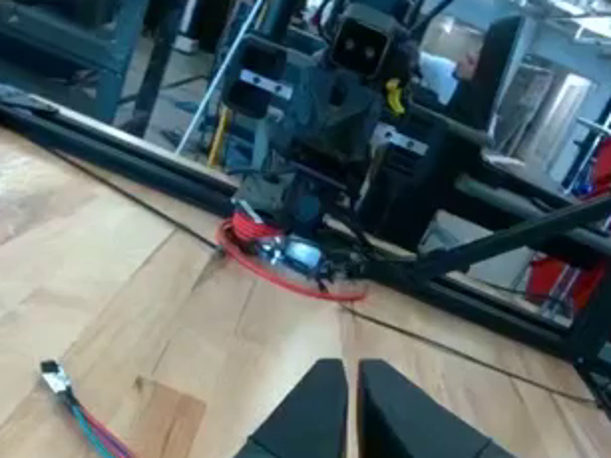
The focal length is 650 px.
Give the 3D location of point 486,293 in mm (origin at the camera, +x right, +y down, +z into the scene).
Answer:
(193, 70, 689)

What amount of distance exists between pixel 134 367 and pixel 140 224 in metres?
0.19

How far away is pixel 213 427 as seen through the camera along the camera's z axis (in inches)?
13.41

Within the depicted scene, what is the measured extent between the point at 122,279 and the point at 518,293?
1.592 feet

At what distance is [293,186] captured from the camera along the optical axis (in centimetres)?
64.6

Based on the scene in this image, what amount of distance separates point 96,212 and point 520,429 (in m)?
0.37

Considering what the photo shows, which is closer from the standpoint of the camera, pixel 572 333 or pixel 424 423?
pixel 424 423

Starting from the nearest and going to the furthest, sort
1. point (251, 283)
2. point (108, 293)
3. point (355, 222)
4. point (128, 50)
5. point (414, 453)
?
point (414, 453)
point (108, 293)
point (251, 283)
point (355, 222)
point (128, 50)

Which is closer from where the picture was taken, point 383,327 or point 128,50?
point 383,327

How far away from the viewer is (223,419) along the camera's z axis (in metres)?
0.35

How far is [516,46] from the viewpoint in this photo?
116.7 cm

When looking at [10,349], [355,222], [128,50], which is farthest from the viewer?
[128,50]

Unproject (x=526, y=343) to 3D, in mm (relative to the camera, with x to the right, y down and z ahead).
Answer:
(228, 119, 665)

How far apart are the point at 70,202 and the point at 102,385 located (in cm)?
22.3

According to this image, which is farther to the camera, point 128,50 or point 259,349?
point 128,50

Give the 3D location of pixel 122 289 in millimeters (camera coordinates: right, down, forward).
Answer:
(-123, 41, 428)

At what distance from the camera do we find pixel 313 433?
0.07m

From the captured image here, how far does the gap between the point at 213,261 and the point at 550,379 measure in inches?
12.45

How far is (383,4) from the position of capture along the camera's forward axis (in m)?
0.54

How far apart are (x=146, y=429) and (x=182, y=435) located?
1.9 cm

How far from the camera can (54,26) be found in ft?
7.71

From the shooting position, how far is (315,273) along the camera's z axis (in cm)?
57.6

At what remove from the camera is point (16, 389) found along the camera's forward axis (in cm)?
30.8
